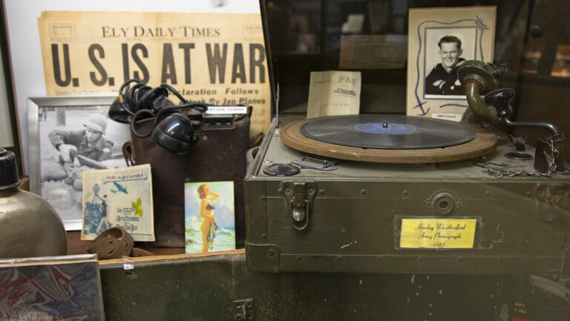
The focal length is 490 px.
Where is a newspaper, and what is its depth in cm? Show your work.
Pixel: (160, 56)
Edges: (40, 40), (265, 67)
Apparent size = sqrt((265 - 40)^2 + (67 - 40)^2) = 227 px
Actual size ≈ 43.4 cm
Distance from the camera = focal length * actual size / apparent size = 490 * 43.4 / 227 = 93.7 cm
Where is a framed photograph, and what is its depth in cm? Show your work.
Pixel: (70, 148)
Edges: (66, 229), (84, 96)
Apparent size = sqrt((84 - 66)^2 + (229 - 96)^2) = 134 px
Actual size ≈ 25.1 cm
Distance from the camera = focal length * actual size / apparent size = 490 * 25.1 / 134 = 91.8 cm
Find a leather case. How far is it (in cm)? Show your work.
Pixel: (193, 168)
Edges: (153, 244), (249, 108)
Apparent size = sqrt((249 - 153)^2 + (244 - 108)^2) = 166 px
Actual size ≈ 27.3 cm
Distance from the camera = focal length * actual size / apparent size = 490 * 27.3 / 166 = 80.6 cm
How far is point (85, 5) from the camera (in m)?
0.925
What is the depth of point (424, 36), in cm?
87.4
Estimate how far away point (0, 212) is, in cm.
63.3
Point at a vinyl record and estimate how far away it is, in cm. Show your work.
Pixel: (387, 132)
Edges: (299, 129), (474, 135)
Apparent size = sqrt((474 - 299)^2 + (135 - 129)^2) = 175 px
Actual size ≈ 25.3 cm
Distance from the camera = focal length * actual size / apparent size = 490 * 25.3 / 175 = 70.8 cm
